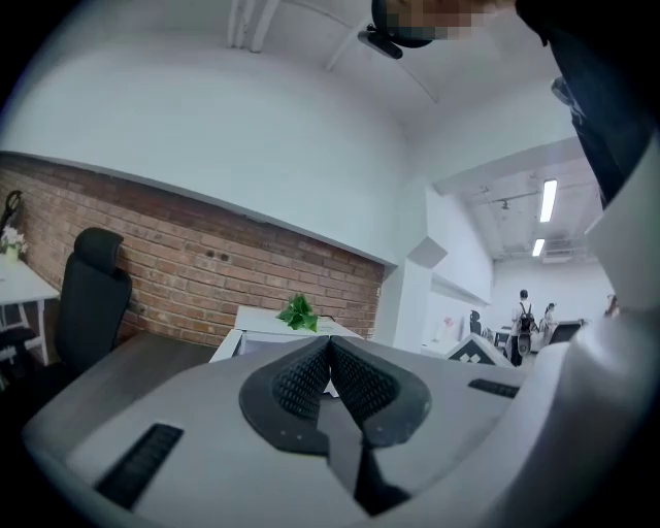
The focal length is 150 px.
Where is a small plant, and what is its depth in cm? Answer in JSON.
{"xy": [298, 310], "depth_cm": 50.3}
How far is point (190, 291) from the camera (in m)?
0.55
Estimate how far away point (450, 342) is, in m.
1.54
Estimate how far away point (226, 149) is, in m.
0.53
